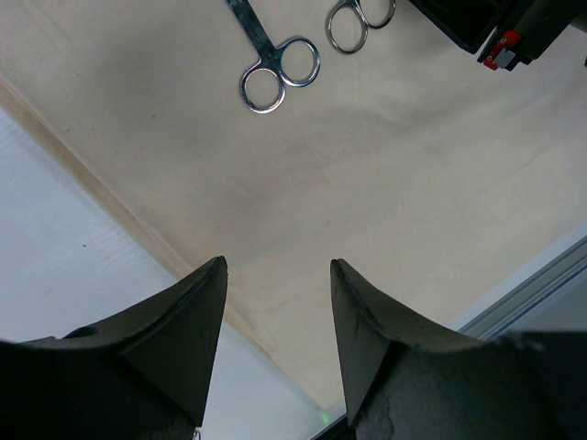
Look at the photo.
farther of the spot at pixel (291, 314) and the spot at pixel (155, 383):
the spot at pixel (291, 314)
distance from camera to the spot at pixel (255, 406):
346 mm
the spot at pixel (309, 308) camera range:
308 mm
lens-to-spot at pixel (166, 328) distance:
80 mm
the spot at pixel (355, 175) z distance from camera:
265 mm
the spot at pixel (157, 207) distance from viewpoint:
220 mm
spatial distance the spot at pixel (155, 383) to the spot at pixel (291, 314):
235 mm
